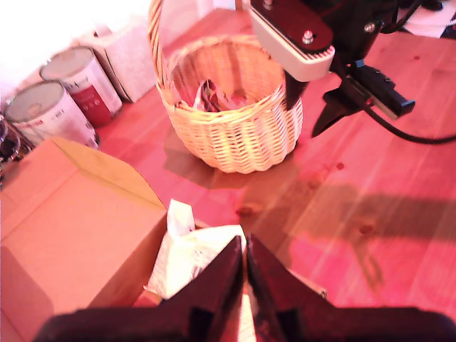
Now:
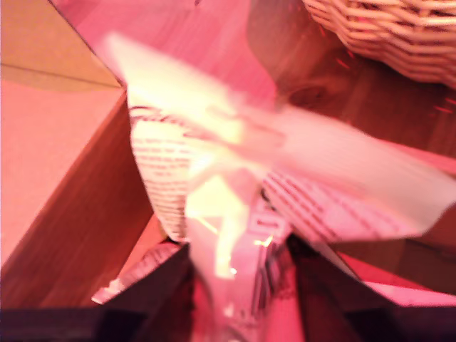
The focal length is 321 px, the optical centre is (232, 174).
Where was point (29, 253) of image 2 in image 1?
[128, 262]
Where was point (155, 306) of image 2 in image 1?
on the gripper
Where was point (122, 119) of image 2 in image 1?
[164, 219]
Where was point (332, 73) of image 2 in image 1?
[256, 203]
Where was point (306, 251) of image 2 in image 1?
on the gripper
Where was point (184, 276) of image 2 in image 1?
on the gripper
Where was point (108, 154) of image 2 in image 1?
[158, 231]
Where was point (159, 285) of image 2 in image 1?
on the gripper
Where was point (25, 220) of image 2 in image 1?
[129, 251]
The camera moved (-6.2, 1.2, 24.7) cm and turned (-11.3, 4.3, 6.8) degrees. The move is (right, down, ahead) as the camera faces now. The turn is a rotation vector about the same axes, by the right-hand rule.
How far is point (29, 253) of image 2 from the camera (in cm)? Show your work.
In image 1: (128, 262)
Lens distortion: small
With the camera's turn undone = (128, 262) rotated by (11.3, -4.3, -6.8) degrees = (113, 211)
Disparity in x = 113 − 29 = 84 px
Pixels from centre = 113 − 232 = -119 px
Depth = (focal length × move right − pixels from centre × move ahead) ÷ disparity = (321 × (-6.2) − (-119) × 24.7) ÷ 84 = (-1990.2 − (-2939.3)) ÷ 84 = 949.1 ÷ 84 = 11.3 cm
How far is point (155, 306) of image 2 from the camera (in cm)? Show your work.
In image 1: it moves with the camera, so can't triangulate
Depth ≈ 8.3 cm
